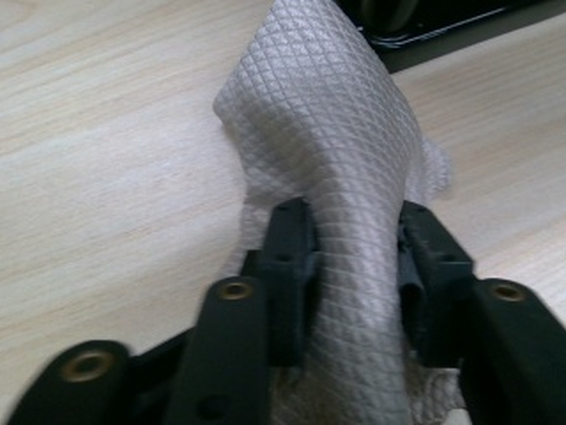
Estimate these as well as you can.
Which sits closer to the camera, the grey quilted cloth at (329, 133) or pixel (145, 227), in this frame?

The grey quilted cloth at (329, 133) is closest.

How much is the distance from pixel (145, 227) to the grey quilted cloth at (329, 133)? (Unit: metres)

roughly 0.062 m

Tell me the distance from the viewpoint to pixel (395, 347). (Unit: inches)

Close to 3.0 in.

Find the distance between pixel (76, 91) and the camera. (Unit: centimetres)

12.6 cm.

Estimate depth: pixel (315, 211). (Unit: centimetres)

Roughly 9.0 cm.

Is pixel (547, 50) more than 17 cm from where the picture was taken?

No

